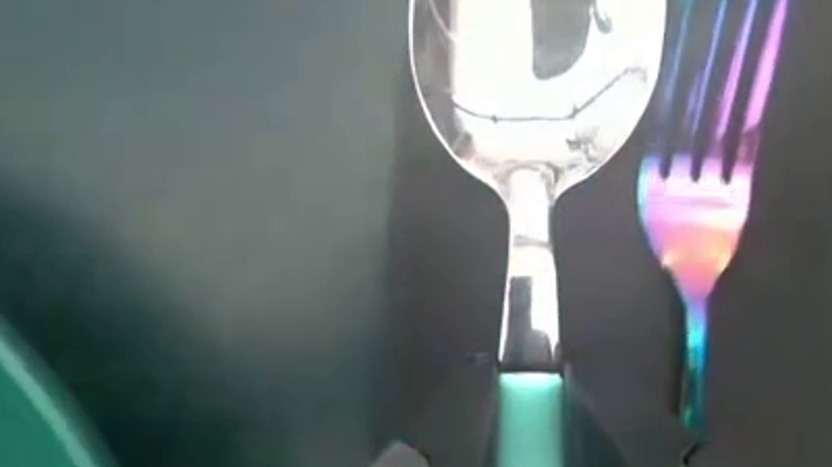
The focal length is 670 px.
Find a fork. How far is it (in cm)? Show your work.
Position in the image: (720, 57)
Edge pixels: (645, 161), (750, 183)
Apparent size = √((750 − 645)² + (183 − 161)²) = 107 px
True size ≈ 2.5 cm
Depth = focal length × true size ÷ apparent size = 670 × 2.5 ÷ 107 = 15.7 cm
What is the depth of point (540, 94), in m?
0.112
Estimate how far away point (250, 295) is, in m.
0.145
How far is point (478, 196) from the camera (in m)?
0.146
